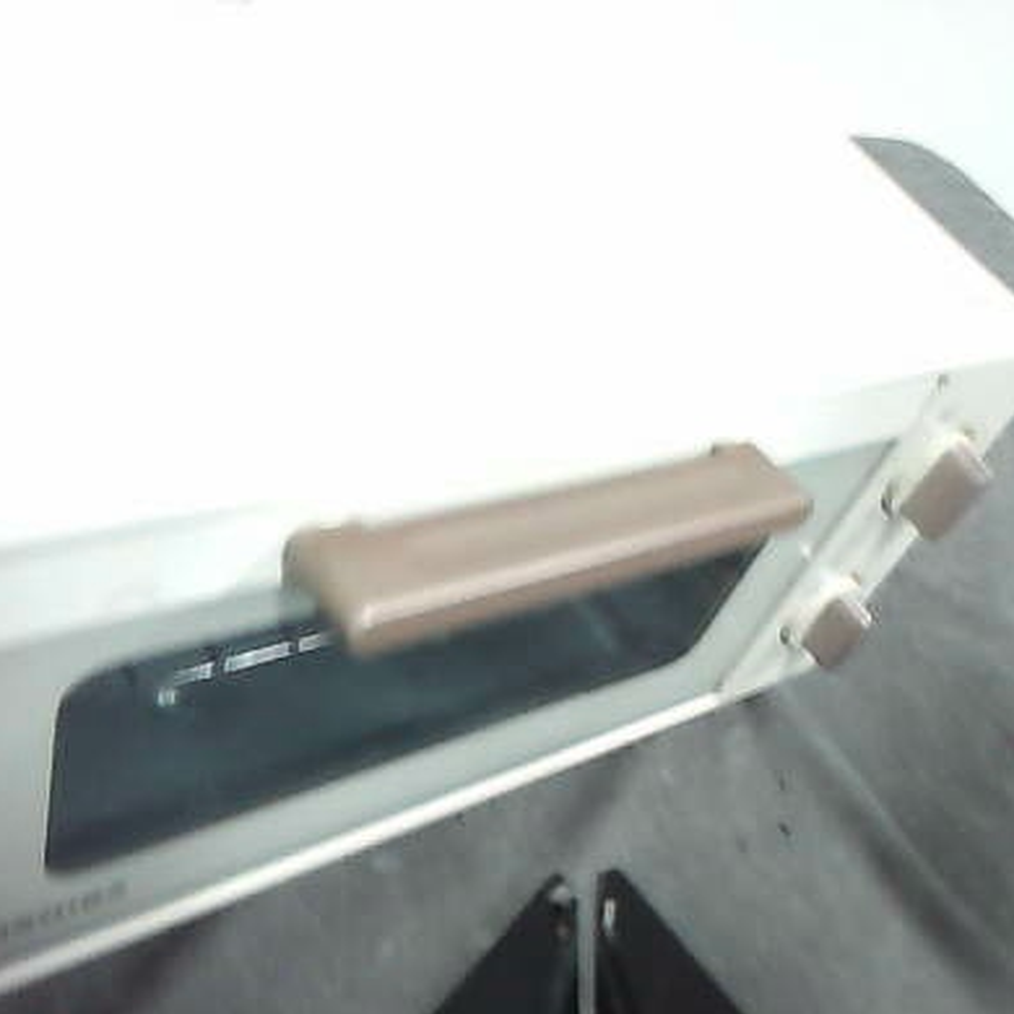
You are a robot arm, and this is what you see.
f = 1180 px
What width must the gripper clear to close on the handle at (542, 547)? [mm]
27 mm

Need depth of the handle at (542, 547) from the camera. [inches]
10.1 in

